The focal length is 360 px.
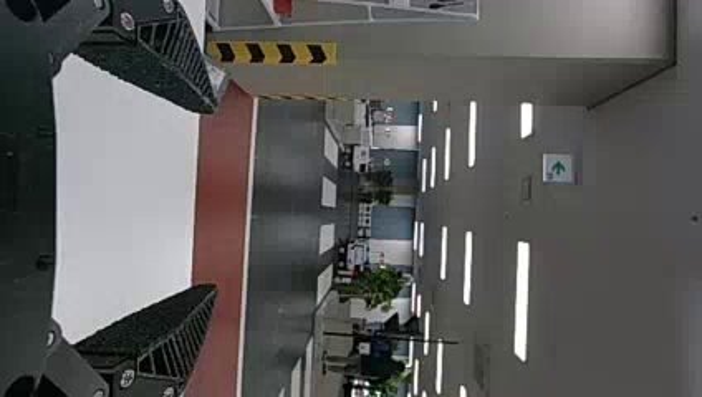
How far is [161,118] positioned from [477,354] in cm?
590.1

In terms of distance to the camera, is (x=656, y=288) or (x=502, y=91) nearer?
(x=656, y=288)

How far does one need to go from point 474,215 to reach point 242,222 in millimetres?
4300

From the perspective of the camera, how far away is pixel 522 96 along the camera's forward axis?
2.647 metres

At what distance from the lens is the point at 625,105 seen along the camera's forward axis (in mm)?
2368

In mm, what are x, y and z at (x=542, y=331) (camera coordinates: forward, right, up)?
(3408, 1774, -1288)

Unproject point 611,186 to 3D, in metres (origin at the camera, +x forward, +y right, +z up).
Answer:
(2.484, 1.780, 0.076)

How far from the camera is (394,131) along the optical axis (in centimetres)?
1024.3

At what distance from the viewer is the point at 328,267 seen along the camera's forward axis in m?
7.825

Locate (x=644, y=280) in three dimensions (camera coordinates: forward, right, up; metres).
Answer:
(2.141, 1.734, -0.502)

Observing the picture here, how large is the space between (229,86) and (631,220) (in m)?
2.865

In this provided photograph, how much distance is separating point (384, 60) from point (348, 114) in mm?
5231

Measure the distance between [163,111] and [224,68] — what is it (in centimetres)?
205.8

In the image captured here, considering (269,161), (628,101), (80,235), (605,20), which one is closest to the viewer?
(80,235)

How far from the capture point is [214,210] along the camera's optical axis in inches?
96.03

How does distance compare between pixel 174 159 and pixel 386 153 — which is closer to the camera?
pixel 174 159

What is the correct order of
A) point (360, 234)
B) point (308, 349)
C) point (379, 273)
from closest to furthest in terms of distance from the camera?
point (308, 349) < point (379, 273) < point (360, 234)

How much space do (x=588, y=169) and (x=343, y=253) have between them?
7326 millimetres

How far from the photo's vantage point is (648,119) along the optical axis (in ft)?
7.080

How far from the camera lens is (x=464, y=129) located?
7.430 metres

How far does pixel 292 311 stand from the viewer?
472.8cm

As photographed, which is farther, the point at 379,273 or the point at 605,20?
the point at 379,273

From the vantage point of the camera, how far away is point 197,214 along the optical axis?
221.1cm
